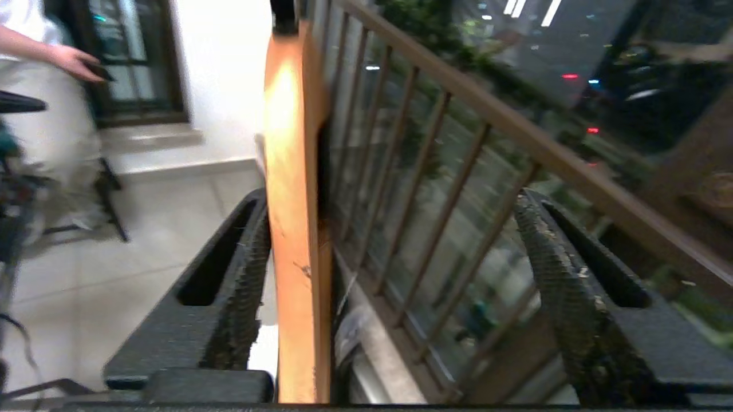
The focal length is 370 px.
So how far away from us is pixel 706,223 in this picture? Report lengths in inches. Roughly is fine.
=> 17 in.
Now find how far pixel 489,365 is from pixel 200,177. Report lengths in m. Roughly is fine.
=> 1.67 m.
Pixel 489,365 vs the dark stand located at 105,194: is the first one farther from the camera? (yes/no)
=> No.
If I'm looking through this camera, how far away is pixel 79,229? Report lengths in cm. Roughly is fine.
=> 159 cm.
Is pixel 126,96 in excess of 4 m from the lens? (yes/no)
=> No.
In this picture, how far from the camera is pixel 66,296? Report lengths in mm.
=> 1371 mm.
